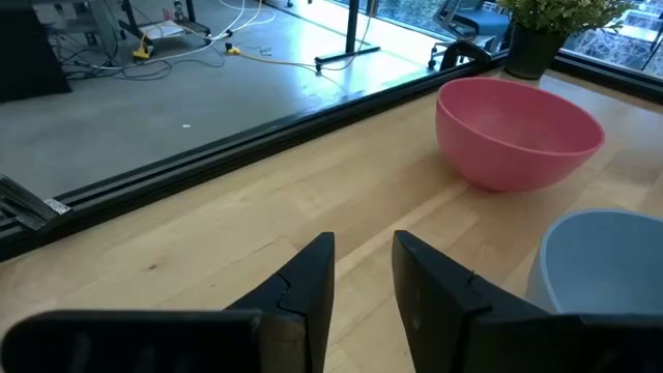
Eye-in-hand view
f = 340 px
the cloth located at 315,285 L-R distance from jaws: Not in the image.
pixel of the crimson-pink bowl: 518,132
